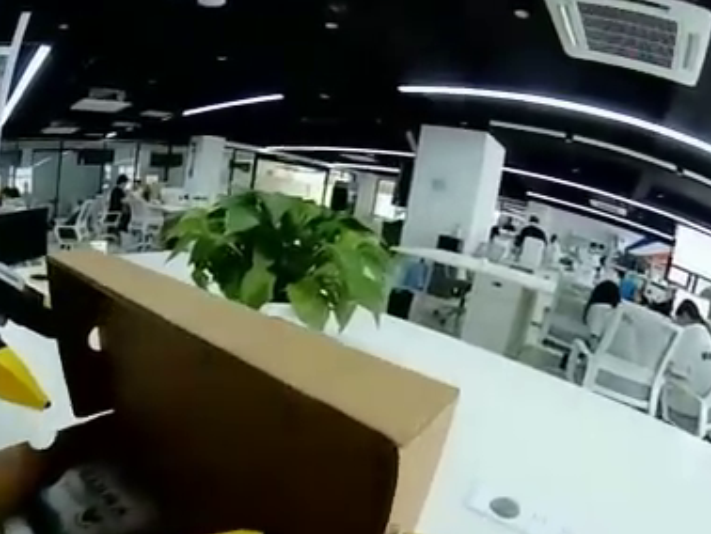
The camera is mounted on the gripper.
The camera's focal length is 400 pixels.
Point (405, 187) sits 6.12 m from the camera.
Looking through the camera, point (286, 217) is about 0.59 m away.
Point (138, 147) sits 5.97 m from the camera.
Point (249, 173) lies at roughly 6.34 m from the camera.
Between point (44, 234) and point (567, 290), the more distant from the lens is point (567, 290).
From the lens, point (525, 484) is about 0.43 m away.
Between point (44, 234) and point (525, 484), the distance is 2.78 m.
